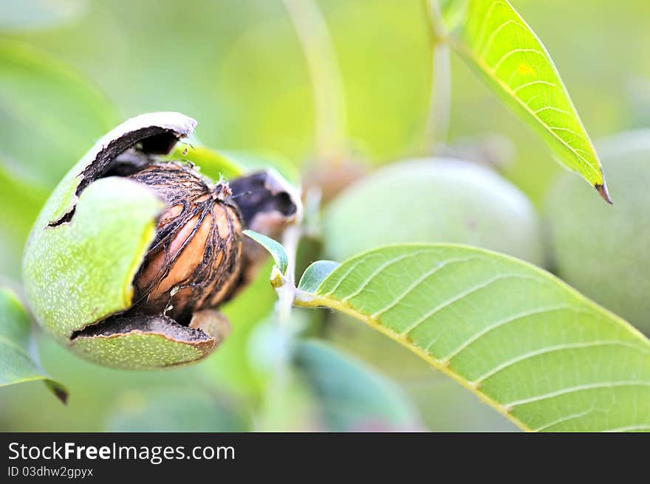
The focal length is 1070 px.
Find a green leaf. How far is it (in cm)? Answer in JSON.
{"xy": [351, 391], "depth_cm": 29.1}
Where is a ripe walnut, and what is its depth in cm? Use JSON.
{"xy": [147, 248], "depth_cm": 19.9}
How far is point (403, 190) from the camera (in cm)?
26.7
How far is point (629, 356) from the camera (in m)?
0.208
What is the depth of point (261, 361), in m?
0.333
